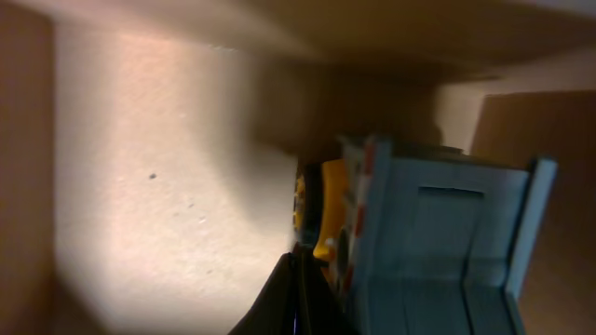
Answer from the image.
[INFO] camera-to-surface at [178, 223] distance: 14cm
[INFO] the surface at [183, 316] or the surface at [69, 110] farther away: the surface at [183, 316]
[INFO] true distance the surface at [173, 72] to the surface at [437, 116]: 11cm
[INFO] direct distance the surface at [161, 257]–the surface at [178, 223]: 2cm
[INFO] the surface at [130, 202] distance from lens: 13cm
[INFO] the surface at [437, 116] depth estimate: 13cm
[INFO] the surface at [173, 72] depth estimate: 12cm
